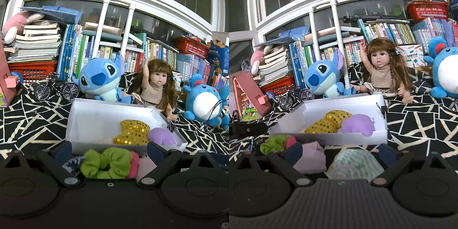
The green scrunchie at pixel x=106, y=165 sits 20.4 centimeters from the camera.
The surface at x=157, y=196 sits 4.9 centimeters from the camera.
The surface at x=20, y=56 sits 36.7 centimeters from the camera.
The surface at x=123, y=172 sits 18.9 centimeters from the camera.
The surface at x=93, y=25 sits 44.4 centimeters from the camera.
The surface at x=58, y=124 sits 32.3 centimeters from the camera.
The surface at x=129, y=6 appears at a camera distance of 41.1 centimeters.
The camera sees the surface at x=177, y=135 at a depth of 34.9 centimeters.
